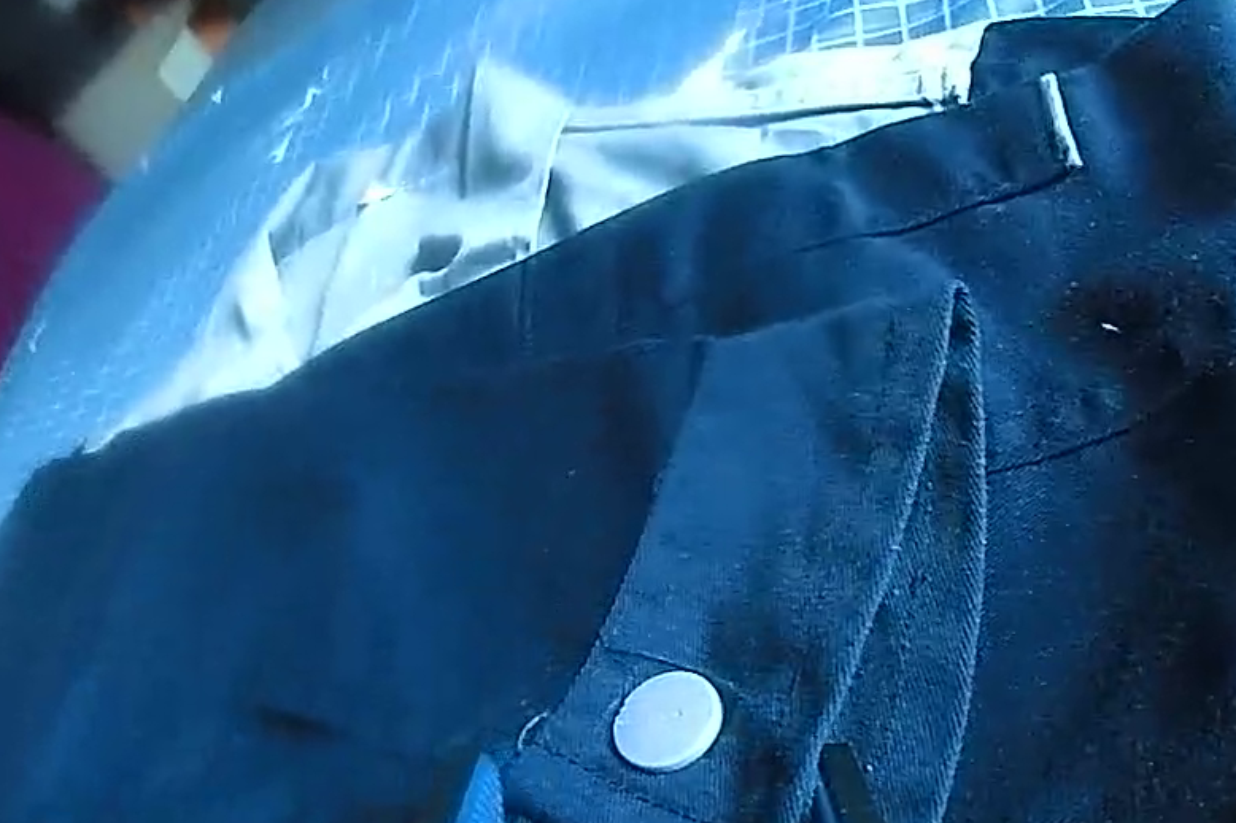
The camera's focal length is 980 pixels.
How wide is the silver snap button where the fingers would close on it? Answer: 17 mm
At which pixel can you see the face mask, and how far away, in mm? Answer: not in frame
